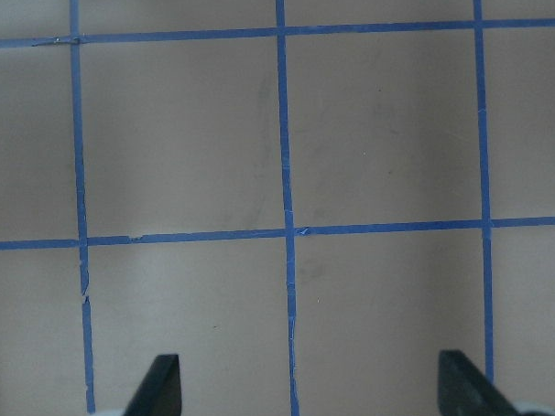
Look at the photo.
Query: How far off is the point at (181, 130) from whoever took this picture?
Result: roughly 498 mm
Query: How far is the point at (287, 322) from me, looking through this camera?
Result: roughly 506 mm
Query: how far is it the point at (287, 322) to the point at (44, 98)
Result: roughly 388 mm
